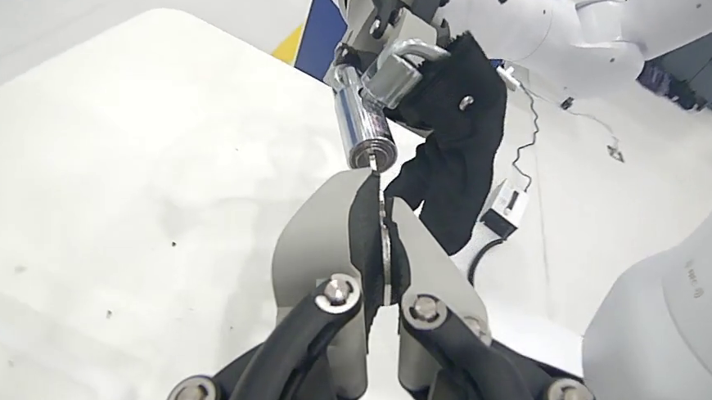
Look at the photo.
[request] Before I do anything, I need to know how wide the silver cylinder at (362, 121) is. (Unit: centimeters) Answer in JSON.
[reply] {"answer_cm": 1.8}
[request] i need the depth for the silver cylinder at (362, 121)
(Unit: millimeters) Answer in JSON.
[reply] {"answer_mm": 152}
